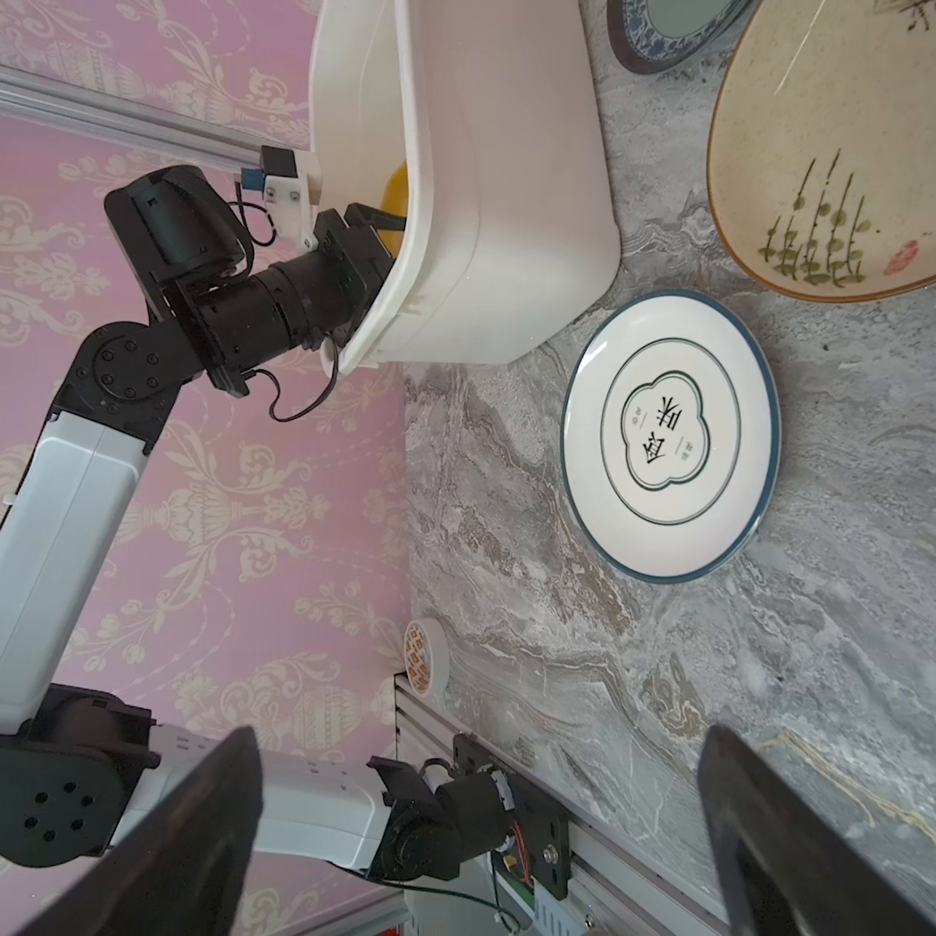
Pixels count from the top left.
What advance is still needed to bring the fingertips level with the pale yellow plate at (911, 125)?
Around 21.3 cm to go.
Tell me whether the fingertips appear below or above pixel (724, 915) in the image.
In the image, the fingertips are above pixel (724, 915).
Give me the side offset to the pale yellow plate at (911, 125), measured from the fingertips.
For the pale yellow plate at (911, 125): 19.6 cm right.
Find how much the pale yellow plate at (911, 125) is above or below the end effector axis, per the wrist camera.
A correction of 10.8 cm up.
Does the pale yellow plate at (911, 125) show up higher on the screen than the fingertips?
Yes.
